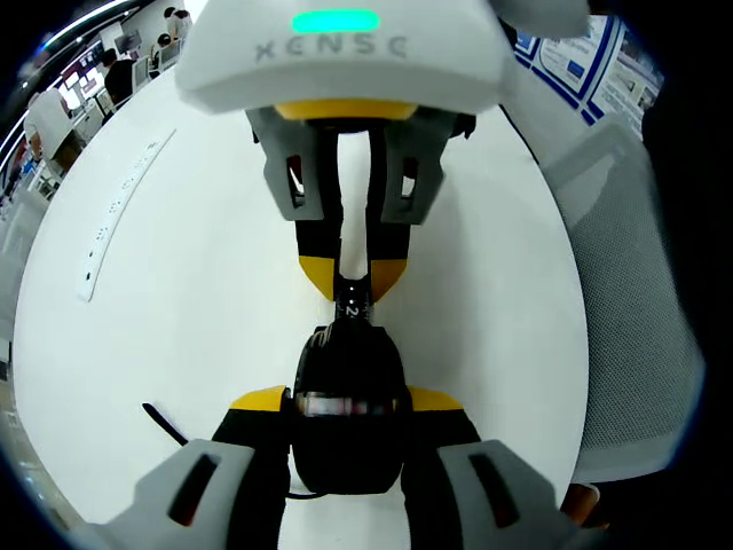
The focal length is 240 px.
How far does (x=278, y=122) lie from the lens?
8.4 centimetres

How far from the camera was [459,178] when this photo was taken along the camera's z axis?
22.8 cm

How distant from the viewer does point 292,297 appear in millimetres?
172

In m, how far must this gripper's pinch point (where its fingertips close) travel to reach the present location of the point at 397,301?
0.08

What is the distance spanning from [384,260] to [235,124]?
0.983 ft

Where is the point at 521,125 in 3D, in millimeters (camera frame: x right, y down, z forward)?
(300, -280, 291)

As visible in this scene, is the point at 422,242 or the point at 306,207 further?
the point at 422,242

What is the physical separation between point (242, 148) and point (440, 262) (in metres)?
0.25

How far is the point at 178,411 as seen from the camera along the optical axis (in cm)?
13.1

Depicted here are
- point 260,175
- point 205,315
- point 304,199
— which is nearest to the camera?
point 304,199

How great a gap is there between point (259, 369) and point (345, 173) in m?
0.19

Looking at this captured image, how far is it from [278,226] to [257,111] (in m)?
0.12

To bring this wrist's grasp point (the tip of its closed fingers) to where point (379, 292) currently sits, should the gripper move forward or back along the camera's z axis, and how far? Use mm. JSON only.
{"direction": "forward", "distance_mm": 37}

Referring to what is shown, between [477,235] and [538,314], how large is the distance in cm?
9.6

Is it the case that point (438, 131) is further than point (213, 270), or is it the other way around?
point (213, 270)

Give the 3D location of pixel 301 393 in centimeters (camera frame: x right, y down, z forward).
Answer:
(-1.9, 4.0, 7.9)

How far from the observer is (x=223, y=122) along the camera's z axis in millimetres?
259

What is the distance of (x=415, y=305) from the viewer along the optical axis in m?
0.17

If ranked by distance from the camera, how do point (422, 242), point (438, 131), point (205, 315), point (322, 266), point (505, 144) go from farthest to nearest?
point (505, 144), point (422, 242), point (205, 315), point (322, 266), point (438, 131)

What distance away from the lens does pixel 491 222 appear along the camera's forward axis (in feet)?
0.68

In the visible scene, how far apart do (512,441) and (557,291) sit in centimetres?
15.3

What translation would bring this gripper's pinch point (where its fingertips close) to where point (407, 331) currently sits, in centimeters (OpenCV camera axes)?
(3.3, -2.2, 5.2)

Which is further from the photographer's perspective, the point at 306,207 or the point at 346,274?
the point at 346,274

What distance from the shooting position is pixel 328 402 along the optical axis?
2.94 inches

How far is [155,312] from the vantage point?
15.9 cm

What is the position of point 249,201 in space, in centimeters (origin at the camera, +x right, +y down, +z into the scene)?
(-9.9, -7.4, 20.2)

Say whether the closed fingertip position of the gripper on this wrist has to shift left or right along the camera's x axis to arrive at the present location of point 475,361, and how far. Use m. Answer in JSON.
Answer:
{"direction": "right", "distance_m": 0.088}
